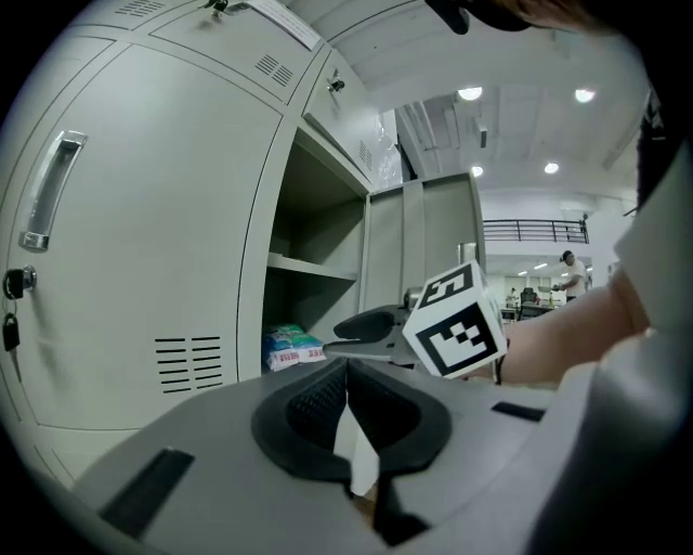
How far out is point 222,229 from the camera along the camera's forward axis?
0.146 m

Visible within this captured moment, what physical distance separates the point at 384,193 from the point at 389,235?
114 mm

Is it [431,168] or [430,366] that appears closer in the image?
[430,366]

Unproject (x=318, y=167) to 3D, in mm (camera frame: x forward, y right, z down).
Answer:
(308, -59, -235)

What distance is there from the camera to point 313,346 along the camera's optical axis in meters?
0.336

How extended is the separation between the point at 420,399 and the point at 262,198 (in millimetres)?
237

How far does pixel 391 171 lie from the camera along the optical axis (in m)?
0.751

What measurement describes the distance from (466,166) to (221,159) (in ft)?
21.448

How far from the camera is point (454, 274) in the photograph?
142 mm

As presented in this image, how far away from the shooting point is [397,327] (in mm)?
177

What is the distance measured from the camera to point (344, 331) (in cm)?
23.5

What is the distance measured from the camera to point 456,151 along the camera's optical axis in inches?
145.92

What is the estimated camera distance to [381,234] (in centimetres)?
38.0

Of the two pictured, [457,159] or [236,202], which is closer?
[236,202]

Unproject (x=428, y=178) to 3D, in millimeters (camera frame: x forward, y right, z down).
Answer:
(304, 179, -217)

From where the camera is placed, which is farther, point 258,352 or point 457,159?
point 457,159

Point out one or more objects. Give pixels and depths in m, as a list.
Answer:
- pack (291,347): 0.303 m

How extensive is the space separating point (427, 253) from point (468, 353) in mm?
241
